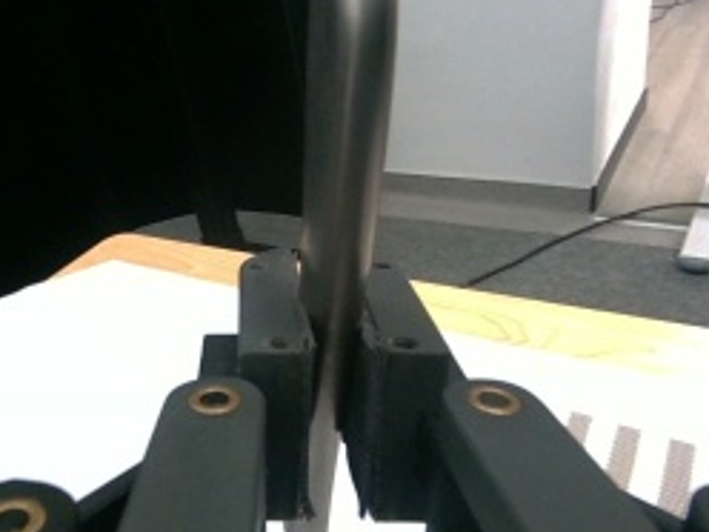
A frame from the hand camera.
point column 192, row 141 vs the knife seen at column 350, row 138 nearer camera: The knife seen at column 350, row 138.
depth margin point column 707, row 121 over point column 518, row 121: 0.40 metres.
point column 95, row 470 compared to point column 636, row 253, nearer: Point column 95, row 470.
point column 681, row 247 range from camera: 1.56 metres.
